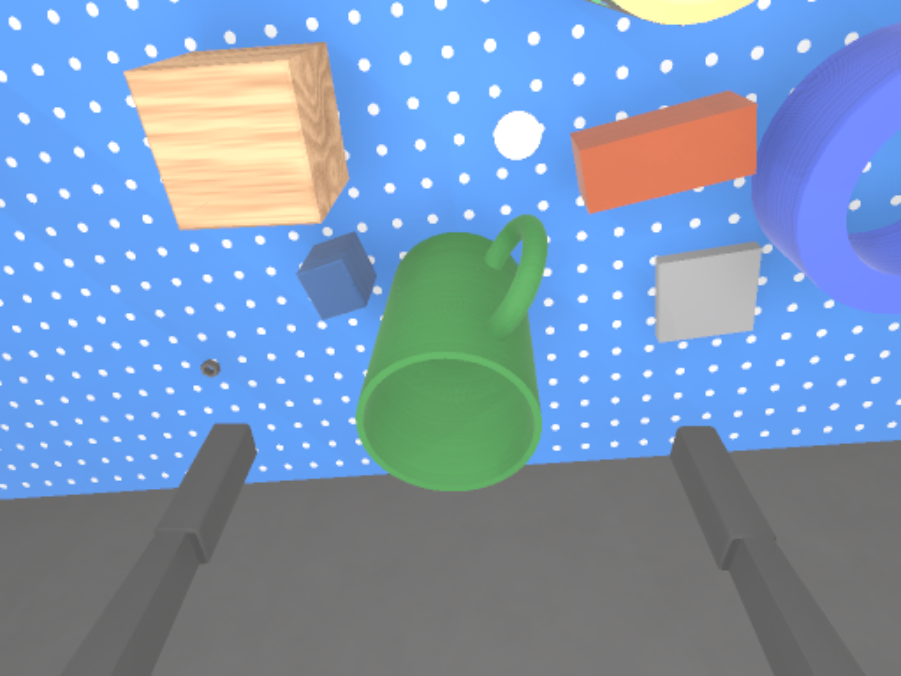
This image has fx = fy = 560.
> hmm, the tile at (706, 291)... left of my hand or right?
right
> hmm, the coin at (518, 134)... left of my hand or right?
right
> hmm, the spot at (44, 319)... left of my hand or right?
left
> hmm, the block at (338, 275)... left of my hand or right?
left
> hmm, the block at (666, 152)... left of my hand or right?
right
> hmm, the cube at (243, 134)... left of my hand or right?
left
